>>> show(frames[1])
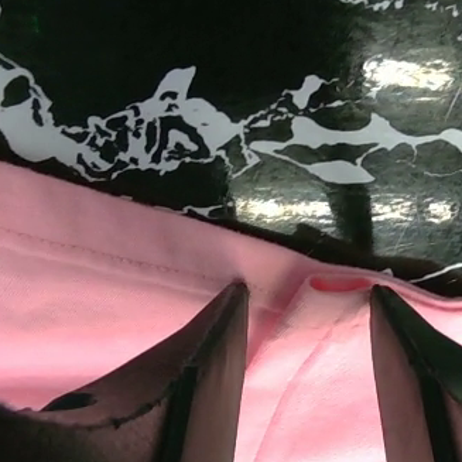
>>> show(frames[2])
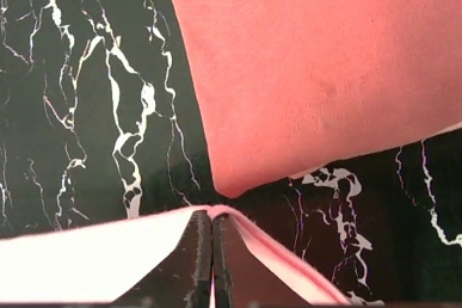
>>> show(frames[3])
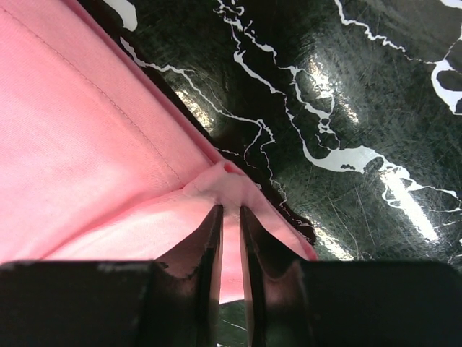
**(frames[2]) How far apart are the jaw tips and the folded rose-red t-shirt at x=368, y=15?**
3.4 inches.

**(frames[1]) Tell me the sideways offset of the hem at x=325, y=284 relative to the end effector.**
Right by 0.2 inches.

